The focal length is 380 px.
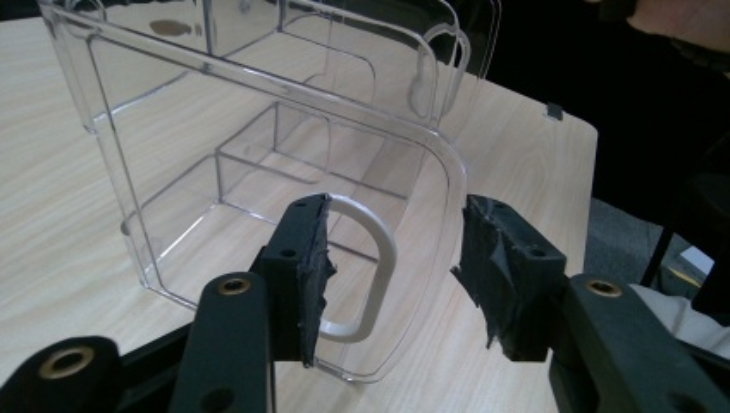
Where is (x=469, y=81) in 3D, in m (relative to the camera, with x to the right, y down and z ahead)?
(0.147, -0.177, 0.526)

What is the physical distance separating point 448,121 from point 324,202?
35.7 cm

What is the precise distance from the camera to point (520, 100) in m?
0.514

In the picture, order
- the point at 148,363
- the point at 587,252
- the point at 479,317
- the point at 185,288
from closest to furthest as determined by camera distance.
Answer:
1. the point at 148,363
2. the point at 185,288
3. the point at 479,317
4. the point at 587,252

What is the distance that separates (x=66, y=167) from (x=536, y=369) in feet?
1.089

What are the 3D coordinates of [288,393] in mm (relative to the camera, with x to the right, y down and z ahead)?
(-37, 90, 180)

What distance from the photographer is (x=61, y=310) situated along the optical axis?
0.186m

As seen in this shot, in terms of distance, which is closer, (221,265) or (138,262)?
(138,262)

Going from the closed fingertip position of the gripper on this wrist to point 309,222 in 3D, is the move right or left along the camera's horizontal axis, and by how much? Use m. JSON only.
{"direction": "left", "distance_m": 0.022}

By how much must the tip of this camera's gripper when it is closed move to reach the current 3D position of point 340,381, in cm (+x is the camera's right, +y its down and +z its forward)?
(-2.2, 8.1, 7.5)

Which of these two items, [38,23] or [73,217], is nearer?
[73,217]

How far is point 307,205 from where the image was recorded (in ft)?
0.313

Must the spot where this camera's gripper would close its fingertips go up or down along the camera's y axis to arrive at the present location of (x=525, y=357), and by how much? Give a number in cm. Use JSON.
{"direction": "down", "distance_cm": 2.4}

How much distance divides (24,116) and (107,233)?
0.493 ft

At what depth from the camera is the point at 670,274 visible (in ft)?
4.386

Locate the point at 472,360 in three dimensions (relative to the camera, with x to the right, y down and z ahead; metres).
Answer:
(0.061, 0.088, 0.213)

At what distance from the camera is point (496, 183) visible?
1.156 ft

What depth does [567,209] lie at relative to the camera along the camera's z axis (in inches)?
13.59

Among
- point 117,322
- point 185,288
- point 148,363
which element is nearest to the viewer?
point 148,363

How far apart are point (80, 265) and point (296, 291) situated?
0.197 m

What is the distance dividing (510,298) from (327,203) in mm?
50

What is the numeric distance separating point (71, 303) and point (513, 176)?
1.164ft

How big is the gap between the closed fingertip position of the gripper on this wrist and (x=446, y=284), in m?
0.150

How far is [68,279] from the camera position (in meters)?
0.198

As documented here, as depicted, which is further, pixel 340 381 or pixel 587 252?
pixel 587 252

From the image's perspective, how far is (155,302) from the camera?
19.9 cm

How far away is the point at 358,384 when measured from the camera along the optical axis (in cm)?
18.9
